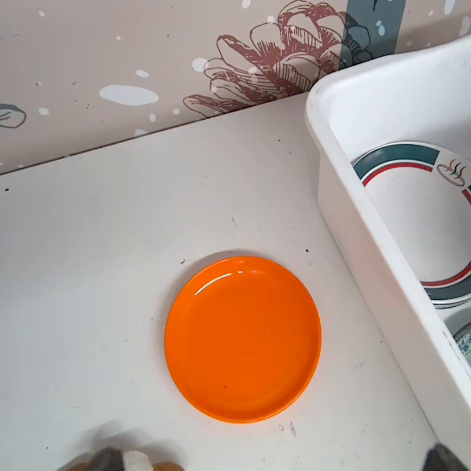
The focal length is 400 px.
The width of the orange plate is 15.1 cm.
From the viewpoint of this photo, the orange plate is 39.8 cm away.
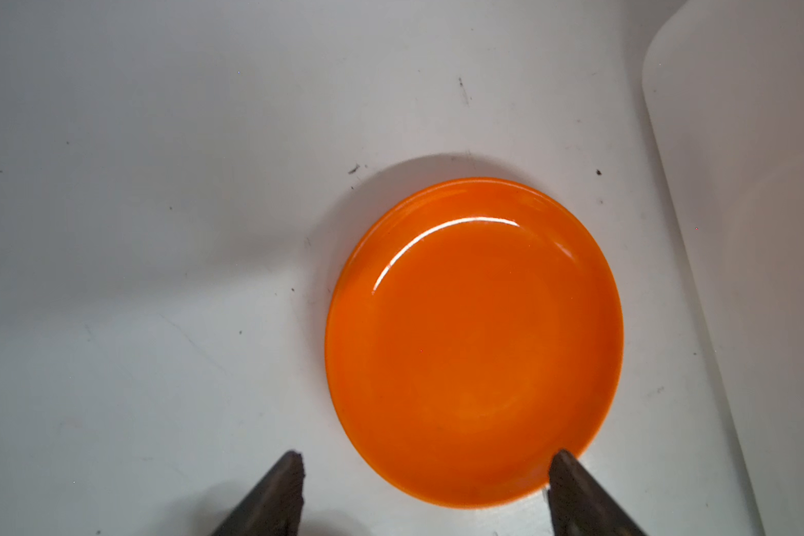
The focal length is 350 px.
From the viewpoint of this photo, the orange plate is 18.1 cm away.
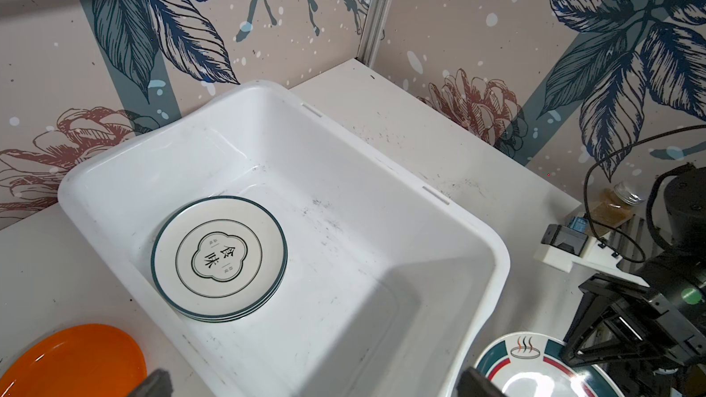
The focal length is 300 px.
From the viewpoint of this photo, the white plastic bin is 38.0 cm away.
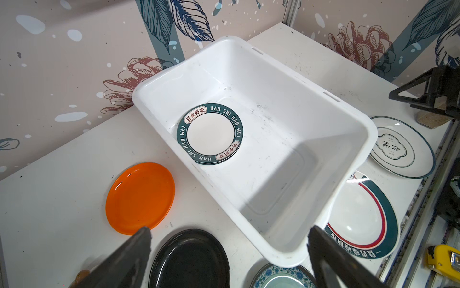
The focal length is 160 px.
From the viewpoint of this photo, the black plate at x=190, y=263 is 32.2 cm away.
